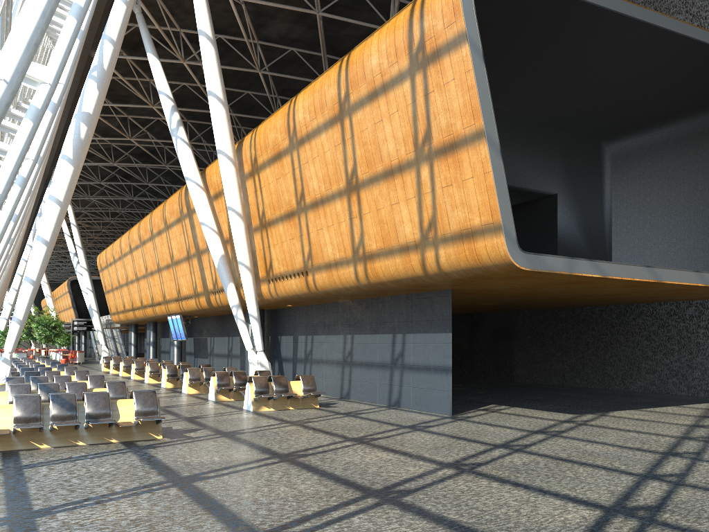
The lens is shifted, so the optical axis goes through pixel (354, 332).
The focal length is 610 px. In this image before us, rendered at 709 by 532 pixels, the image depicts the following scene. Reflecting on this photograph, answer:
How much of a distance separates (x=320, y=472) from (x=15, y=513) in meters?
3.60

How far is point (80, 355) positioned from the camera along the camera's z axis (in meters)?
47.3

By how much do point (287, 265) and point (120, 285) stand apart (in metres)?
25.1

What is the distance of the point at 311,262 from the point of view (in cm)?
1666

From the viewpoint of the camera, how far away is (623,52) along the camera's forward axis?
14139 mm

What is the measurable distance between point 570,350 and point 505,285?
12382 mm

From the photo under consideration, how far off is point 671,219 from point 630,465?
13.4m

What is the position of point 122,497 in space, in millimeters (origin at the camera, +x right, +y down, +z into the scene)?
(-2617, 1868, 6896)

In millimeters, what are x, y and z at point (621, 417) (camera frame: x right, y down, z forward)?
(6290, 2003, 14386)

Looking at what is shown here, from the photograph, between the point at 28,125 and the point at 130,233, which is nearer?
the point at 28,125

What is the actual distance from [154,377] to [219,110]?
1244 cm

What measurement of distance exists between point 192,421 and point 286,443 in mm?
3766

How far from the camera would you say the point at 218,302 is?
79.0 ft

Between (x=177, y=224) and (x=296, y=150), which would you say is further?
(x=177, y=224)

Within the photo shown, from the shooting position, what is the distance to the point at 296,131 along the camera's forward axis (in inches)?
616

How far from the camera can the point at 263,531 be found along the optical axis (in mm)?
5669

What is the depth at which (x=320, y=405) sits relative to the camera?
16915 mm

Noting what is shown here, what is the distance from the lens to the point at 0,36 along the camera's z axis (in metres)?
9.07

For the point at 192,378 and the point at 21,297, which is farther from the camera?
the point at 192,378

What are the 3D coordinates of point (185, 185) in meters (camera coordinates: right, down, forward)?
(-6.85, -5.92, 24.69)

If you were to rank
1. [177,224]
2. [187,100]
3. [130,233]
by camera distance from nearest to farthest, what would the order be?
[177,224] → [130,233] → [187,100]

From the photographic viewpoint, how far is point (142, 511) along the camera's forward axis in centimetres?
634

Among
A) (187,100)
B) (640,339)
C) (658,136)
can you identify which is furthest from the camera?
(187,100)
